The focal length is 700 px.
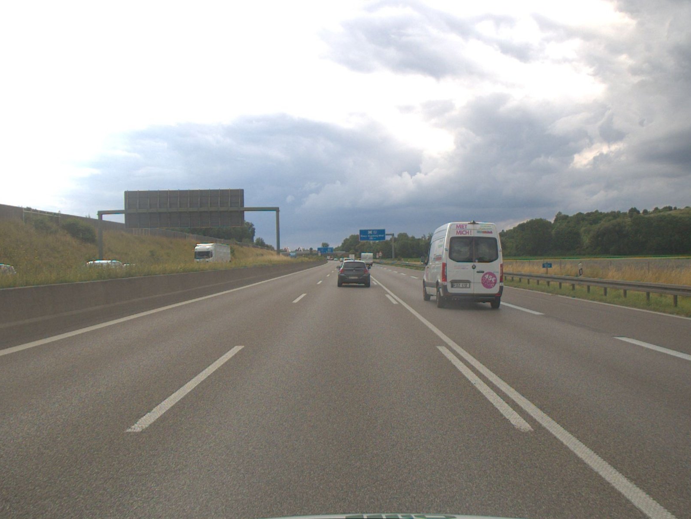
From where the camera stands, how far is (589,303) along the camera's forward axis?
23623 millimetres

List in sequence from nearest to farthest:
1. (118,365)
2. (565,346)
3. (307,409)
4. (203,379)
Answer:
(307,409) → (203,379) → (118,365) → (565,346)

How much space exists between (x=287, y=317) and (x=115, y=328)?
453 centimetres

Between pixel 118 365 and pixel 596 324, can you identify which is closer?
pixel 118 365

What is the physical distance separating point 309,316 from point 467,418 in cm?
1183

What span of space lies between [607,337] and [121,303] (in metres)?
12.5

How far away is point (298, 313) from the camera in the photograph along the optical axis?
1911 cm

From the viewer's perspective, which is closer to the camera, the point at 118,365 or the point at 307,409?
the point at 307,409

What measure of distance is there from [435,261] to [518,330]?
29.0ft

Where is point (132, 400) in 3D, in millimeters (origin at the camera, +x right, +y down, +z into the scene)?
(-2305, 1450, 7620)

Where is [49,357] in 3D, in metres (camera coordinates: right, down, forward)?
(-4.58, 1.44, 10.92)

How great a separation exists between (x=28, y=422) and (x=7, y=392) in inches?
63.2

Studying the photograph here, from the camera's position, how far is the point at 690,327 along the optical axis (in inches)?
620

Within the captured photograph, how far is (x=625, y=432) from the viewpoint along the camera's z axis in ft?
20.5

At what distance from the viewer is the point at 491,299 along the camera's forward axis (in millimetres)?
20370

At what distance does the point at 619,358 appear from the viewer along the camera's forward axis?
10815 mm

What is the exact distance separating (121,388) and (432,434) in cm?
411

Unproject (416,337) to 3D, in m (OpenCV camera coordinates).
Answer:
(1.40, 1.46, 13.78)

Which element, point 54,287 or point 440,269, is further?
point 440,269

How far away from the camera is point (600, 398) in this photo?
766cm

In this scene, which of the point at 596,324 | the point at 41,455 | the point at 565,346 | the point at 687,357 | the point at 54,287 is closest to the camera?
the point at 41,455

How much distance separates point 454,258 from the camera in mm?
20631

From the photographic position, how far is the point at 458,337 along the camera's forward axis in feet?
44.2
